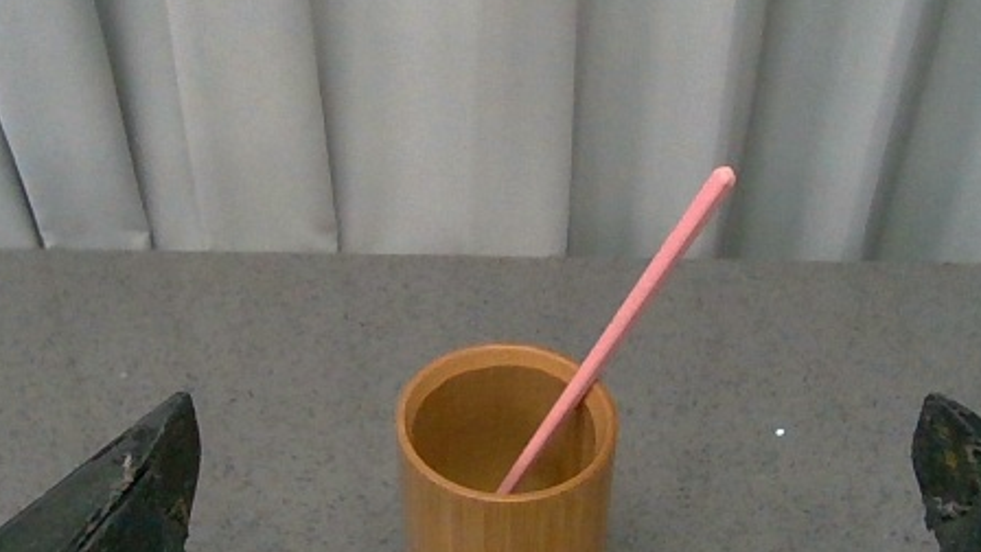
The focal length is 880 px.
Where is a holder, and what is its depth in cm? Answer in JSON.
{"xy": [506, 535], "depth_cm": 29.6}
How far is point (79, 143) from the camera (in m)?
0.599
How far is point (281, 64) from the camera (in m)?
0.569
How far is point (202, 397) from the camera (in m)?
0.511
